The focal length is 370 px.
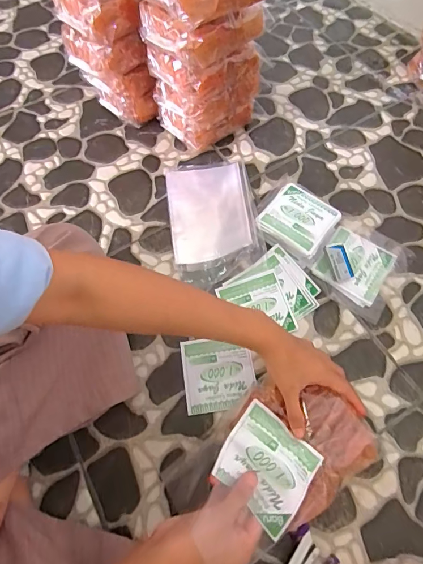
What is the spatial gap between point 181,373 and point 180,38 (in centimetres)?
44.3

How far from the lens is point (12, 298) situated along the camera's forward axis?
9.42 inches

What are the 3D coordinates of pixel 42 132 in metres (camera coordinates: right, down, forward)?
(-0.315, -0.285, 0.656)

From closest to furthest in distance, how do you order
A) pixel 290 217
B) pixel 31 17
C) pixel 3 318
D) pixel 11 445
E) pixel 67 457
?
pixel 3 318 → pixel 11 445 → pixel 67 457 → pixel 290 217 → pixel 31 17

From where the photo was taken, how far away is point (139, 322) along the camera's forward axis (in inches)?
13.35

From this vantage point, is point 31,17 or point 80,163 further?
point 31,17

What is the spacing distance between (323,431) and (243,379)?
0.378ft

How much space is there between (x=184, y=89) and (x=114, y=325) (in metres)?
0.370

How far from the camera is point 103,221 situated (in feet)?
1.956

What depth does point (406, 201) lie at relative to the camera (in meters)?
0.603

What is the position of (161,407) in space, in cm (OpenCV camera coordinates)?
(-6.4, 15.2, 50.4)

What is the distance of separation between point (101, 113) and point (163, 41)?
0.889 feet

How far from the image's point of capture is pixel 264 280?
55.7 cm

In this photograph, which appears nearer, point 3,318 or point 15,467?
point 3,318

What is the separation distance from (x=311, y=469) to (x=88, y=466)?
0.843 ft

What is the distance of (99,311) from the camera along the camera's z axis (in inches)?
12.51

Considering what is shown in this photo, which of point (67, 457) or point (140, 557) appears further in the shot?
point (67, 457)

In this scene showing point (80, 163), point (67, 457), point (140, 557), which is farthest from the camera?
point (80, 163)

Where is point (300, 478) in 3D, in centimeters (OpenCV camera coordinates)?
(9.0, 19.2, 41.6)

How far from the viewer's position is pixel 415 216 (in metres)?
0.593

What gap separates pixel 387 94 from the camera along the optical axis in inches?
26.95

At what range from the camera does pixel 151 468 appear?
0.480 m

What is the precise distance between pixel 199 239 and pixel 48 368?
0.913 feet
